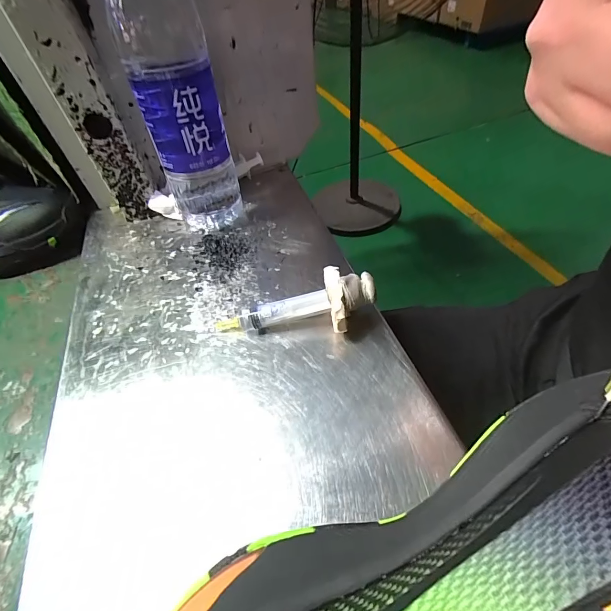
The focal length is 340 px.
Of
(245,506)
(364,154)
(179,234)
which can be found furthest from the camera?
(364,154)

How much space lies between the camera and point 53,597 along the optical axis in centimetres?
16.4

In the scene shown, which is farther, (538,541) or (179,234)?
(179,234)

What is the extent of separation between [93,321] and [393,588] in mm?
278

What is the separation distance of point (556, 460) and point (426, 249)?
1469 mm

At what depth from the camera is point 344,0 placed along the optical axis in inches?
43.97

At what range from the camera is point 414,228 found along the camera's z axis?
5.064 ft

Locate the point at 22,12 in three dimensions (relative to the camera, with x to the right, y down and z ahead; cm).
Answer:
(-19.6, -20.3, 23.5)

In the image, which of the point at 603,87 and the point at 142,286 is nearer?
the point at 603,87

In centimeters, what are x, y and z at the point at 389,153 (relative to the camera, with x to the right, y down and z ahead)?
(50.1, -90.2, 201.8)

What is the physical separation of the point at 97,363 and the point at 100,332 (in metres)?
0.026

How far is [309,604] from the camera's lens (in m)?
0.094

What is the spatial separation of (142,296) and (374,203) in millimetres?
1462

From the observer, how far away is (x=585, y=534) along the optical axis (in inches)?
3.13

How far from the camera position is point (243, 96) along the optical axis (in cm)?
35.1

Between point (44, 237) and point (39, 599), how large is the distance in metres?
0.321

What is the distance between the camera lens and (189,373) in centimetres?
24.6

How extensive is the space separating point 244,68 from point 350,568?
1.298 ft

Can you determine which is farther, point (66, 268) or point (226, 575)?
point (66, 268)

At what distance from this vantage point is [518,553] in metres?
0.082

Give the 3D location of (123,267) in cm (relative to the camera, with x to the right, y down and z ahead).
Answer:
(-17.0, -3.6, 31.8)

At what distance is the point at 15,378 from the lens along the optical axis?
0.283m

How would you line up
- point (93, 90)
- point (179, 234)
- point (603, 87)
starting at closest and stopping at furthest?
point (603, 87) → point (93, 90) → point (179, 234)
